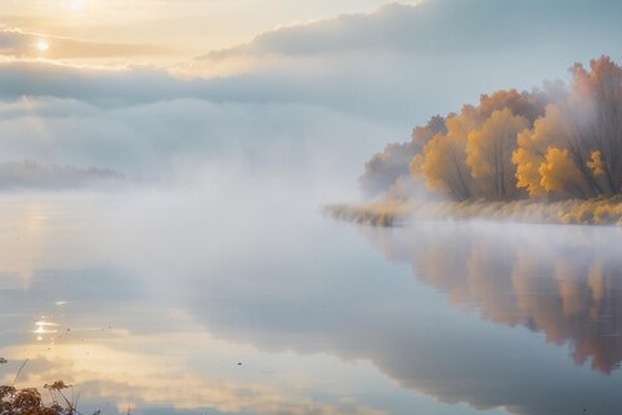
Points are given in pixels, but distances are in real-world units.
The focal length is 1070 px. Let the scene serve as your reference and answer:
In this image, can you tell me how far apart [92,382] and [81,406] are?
91.4 inches

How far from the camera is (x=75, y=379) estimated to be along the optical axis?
2165 cm

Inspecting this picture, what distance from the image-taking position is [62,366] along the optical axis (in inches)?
907

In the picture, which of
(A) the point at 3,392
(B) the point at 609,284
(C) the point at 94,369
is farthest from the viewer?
(B) the point at 609,284

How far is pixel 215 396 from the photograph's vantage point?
19.9 m

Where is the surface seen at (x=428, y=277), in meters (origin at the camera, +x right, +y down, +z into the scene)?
(4.75, 2.84, 43.48)

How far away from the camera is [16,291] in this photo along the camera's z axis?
39999 mm

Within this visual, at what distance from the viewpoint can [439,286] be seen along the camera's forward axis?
39854mm

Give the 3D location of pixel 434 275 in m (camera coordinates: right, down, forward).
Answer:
(5.11, 2.80, 44.38)

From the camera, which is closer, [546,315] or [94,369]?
[94,369]

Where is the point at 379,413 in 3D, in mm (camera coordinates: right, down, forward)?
(1161, 3490, 18307)

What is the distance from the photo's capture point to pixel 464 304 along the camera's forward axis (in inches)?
1324

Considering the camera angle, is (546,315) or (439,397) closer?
(439,397)

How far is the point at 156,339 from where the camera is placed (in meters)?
27.1

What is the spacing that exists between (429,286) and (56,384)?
2559cm

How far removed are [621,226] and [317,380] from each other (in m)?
58.9

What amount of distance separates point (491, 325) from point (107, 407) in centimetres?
1278

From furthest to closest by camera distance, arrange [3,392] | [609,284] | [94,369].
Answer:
[609,284], [94,369], [3,392]

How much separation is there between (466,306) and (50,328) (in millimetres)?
12513

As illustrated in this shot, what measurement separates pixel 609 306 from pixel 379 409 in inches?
610

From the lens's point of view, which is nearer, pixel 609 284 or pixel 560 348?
pixel 560 348

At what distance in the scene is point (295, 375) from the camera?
2193 cm

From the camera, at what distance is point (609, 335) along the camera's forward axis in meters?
26.1
